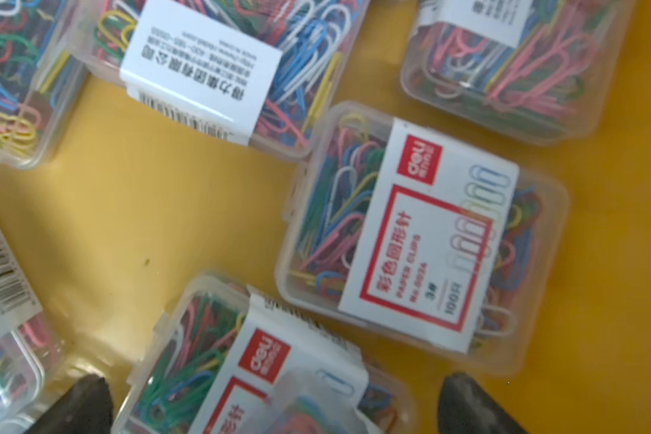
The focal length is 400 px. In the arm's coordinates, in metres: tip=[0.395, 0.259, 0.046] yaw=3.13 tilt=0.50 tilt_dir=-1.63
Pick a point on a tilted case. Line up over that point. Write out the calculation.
Tilted case: pixel (263, 355)
Spot straight below the gripper: (275, 392)
Offset right in the image ≈ -0.003 m
Offset up in the image ≈ 0.008 m
Image right, in the arm's axes = (cos(yaw), sin(yaw)) = (cos(3.13), sin(3.13)) = (-1.000, 0.012)
Image up, in the arm's axes = (-sin(yaw), cos(yaw)) = (-0.012, -1.000)
Move = offset right · image right + offset up · image up = -0.003 · (-1.000, 0.012) + 0.008 · (-0.012, -1.000) = (0.003, -0.008) m
Target = tip + move = (0.395, 0.259) + (0.003, -0.008) = (0.398, 0.251) m
Distance to move = √(0.003² + (-0.008)²) = 0.009 m
Lined up before moving (within 0.02 m)? 0.009 < 0.02, so yes
